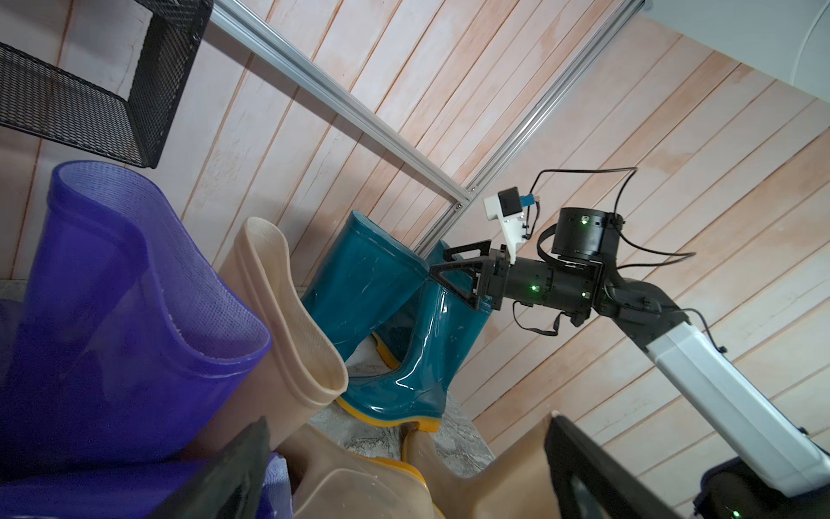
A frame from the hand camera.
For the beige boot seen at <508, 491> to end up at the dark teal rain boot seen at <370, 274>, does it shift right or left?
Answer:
left
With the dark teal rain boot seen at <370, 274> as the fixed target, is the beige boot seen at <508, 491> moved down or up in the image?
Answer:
up
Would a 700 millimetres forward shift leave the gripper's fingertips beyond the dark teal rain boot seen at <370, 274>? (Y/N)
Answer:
Y
